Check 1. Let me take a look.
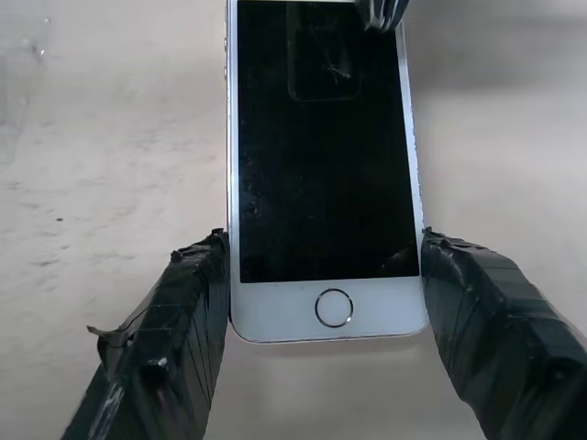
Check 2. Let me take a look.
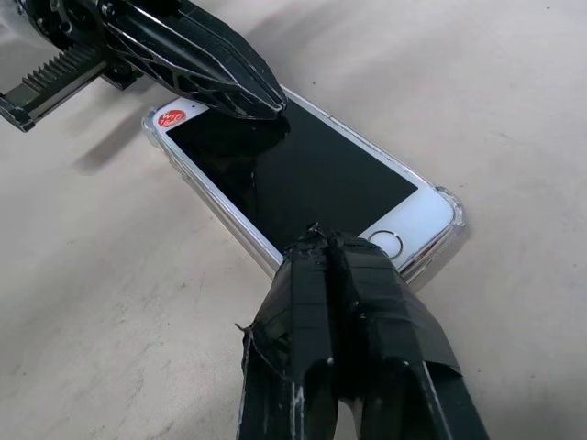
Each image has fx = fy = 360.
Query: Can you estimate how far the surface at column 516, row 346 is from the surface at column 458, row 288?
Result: about 2.1 centimetres
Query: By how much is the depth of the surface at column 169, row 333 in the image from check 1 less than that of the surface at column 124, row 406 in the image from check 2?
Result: 4.3 centimetres
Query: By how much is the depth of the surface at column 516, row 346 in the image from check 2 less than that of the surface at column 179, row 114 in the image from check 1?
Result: 2.0 centimetres
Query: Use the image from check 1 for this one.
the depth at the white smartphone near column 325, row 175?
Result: about 10.4 centimetres
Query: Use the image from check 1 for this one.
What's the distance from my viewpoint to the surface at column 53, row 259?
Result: about 10.9 centimetres
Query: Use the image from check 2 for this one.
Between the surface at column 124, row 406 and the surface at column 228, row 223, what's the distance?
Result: about 6.4 centimetres
